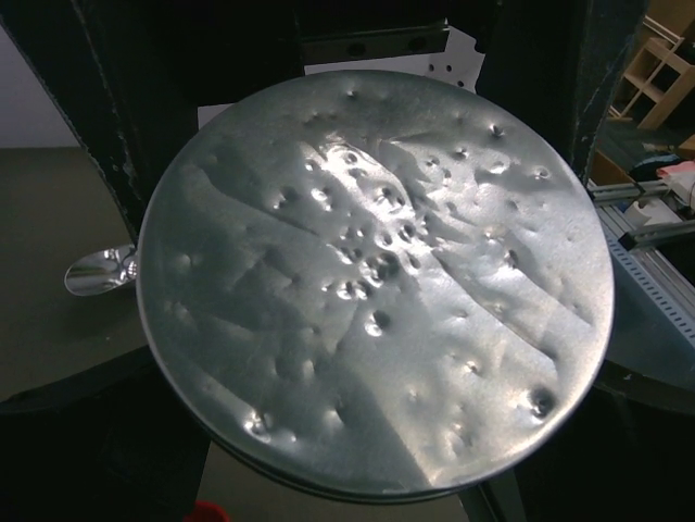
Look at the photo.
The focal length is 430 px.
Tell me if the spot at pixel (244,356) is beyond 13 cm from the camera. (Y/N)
N
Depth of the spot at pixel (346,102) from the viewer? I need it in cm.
9
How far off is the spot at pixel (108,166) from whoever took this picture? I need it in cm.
9
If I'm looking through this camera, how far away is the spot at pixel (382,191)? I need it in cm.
8
